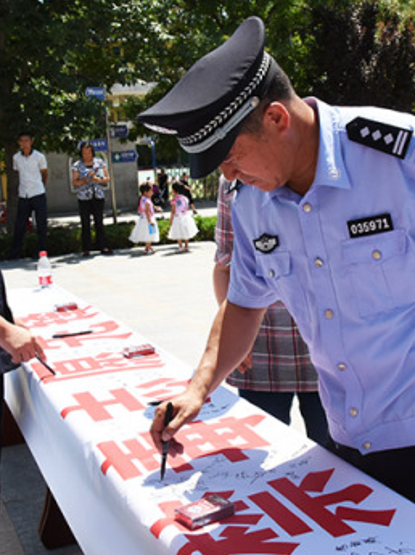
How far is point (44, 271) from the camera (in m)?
5.141
